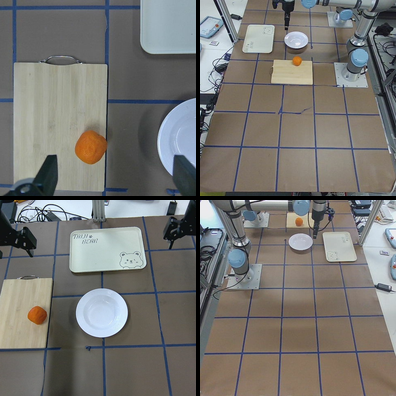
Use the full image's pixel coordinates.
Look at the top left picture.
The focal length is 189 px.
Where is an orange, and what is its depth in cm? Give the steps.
Pixel: (91, 147)
Edges: (81, 160), (100, 134)
Apparent size = sqrt((100 - 81)^2 + (160 - 134)^2) = 32 px
Real size: about 7.4 cm
Distance from the camera = focal length * real size / apparent size = 189 * 7.4 / 32 = 43.7 cm
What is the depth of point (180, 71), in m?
0.481
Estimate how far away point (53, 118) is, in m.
0.492
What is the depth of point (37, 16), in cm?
48.6
